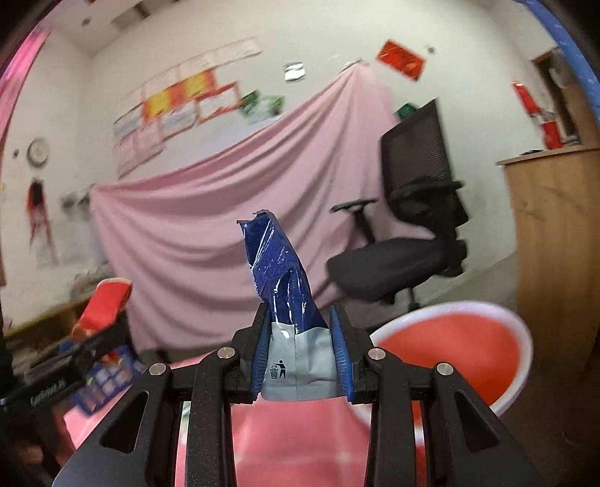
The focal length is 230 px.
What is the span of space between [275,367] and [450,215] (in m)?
0.599

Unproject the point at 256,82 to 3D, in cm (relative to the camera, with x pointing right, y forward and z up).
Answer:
(-24.5, 109.0, 99.7)

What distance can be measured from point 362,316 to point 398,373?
1255mm

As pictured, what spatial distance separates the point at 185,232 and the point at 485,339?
1.252 metres

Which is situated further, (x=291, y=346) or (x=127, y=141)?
(x=127, y=141)

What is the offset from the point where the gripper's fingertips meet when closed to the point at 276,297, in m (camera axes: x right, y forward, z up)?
(-0.012, -0.009, 0.011)

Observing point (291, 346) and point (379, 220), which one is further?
point (379, 220)

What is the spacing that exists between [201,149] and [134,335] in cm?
112.8

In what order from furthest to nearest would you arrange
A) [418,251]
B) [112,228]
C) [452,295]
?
[452,295]
[112,228]
[418,251]

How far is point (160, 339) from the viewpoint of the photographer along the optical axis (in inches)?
42.49

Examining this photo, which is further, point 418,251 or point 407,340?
point 418,251

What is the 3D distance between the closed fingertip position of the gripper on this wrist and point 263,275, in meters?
0.031

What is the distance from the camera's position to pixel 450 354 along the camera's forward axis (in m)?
0.324

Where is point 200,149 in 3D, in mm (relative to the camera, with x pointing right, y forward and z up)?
(-549, 1124, 565)

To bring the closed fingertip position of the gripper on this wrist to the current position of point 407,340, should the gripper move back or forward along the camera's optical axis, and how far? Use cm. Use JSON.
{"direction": "forward", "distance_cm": 23.0}

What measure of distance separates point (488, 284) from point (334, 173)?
1180 millimetres

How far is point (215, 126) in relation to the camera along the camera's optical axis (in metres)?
1.113

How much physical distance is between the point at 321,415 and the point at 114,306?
22.9 cm

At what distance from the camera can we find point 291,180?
1.111 metres

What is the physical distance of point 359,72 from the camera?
105.1 cm

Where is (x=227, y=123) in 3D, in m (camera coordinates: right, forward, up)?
(-0.393, 1.114, 0.711)

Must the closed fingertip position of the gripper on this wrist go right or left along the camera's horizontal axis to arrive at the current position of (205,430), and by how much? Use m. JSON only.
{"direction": "left", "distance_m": 0.026}

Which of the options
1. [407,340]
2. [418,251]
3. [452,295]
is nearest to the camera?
[407,340]

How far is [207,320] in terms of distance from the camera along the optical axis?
112.4 centimetres

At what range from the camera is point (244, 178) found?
109.7cm

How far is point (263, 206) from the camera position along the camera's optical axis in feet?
3.667

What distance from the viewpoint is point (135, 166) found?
3.665 ft
